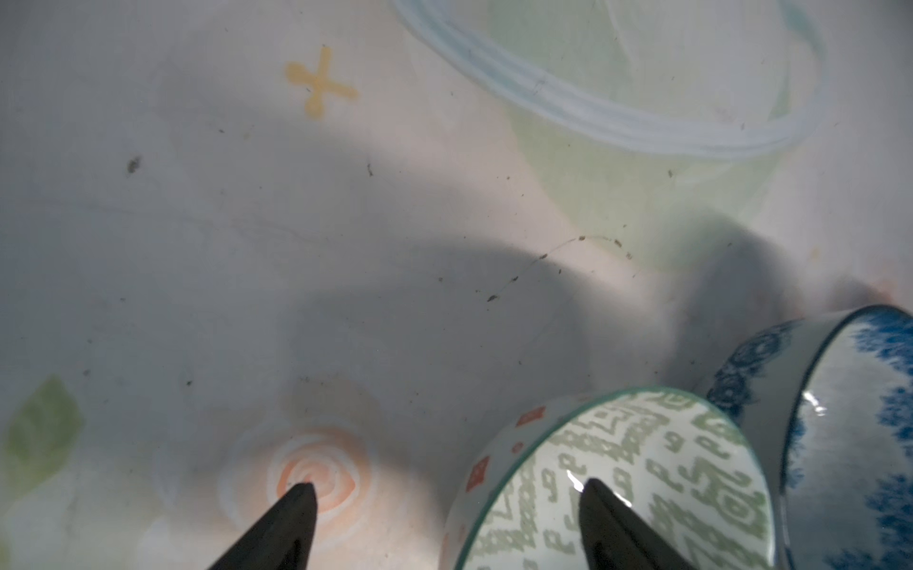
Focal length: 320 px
- In the hand cam, gripper up or down to aim squarely at the patterned bowl located at (695, 505)? Answer in a sentence.
- Go down to aim at the patterned bowl located at (695, 505).
- left/right distance from the fingertips to the patterned bowl located at (695, 505)
(in m) Tell me briefly.
- Around 0.09 metres to the right.
- Range to the patterned bowl located at (695, 505)? (in m) Tell me briefly.
- 0.12 metres, roughly.
